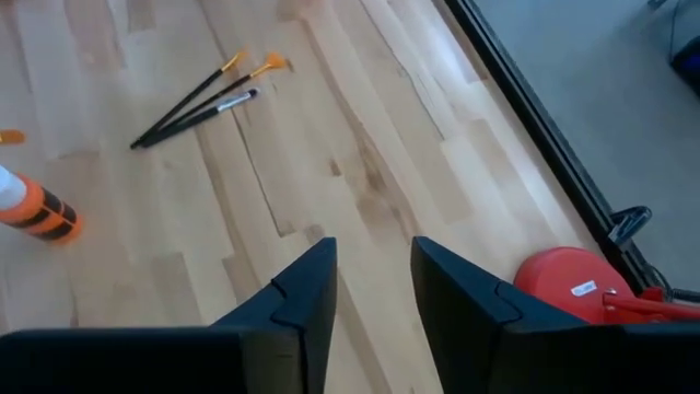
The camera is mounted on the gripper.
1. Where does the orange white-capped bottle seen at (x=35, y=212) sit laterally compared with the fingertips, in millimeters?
left by 235 mm
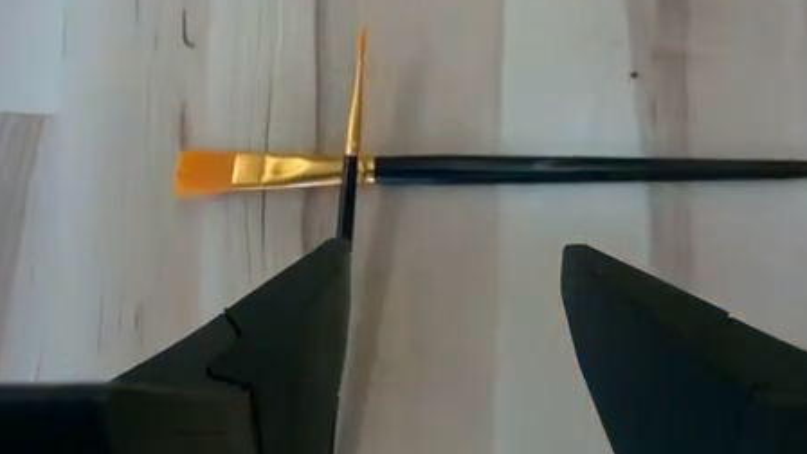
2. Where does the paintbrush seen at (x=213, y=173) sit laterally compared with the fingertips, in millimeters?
left by 66 mm
